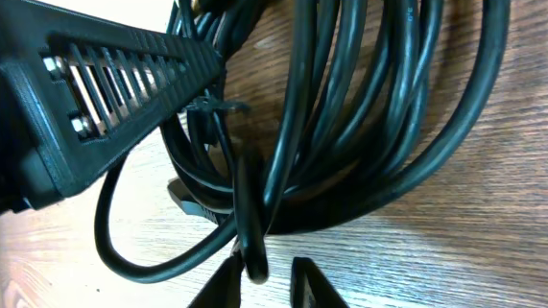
Query: Are the camera and point (325, 295) separated by more than 17 cm? Reply YES or NO.
Result: NO
Query: Distance of point (201, 284) from the lens?
Result: about 18.2 cm
Query: Less than 4 cm between the lens and point (39, 84)? Reply YES or NO.
Result: NO
Query: Compare point (155, 187) with point (415, 174): which one is closer to the camera?
Result: point (415, 174)
Query: Less than 19 cm from the camera: is that where point (131, 138) is? Reply YES or NO.
Result: YES
